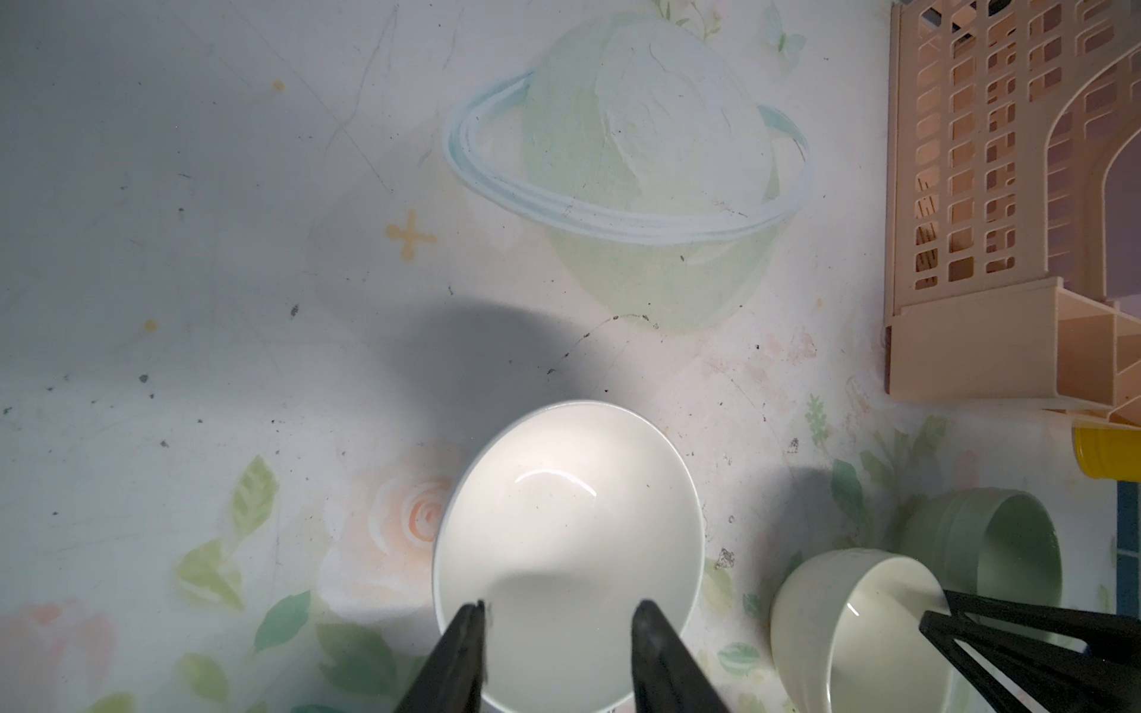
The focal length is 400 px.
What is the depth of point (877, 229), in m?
0.333
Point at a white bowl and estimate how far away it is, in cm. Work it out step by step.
Pixel: (857, 662)
Endpoints: (771, 631), (919, 631)
Apparent size = 919 - 771 = 148 px
Physical size ≈ 9.8 cm
Distance = focal length × physical size / apparent size = 400 × 9.8 / 148 = 26.5 cm
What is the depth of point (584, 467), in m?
0.214
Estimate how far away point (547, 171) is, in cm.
23.0
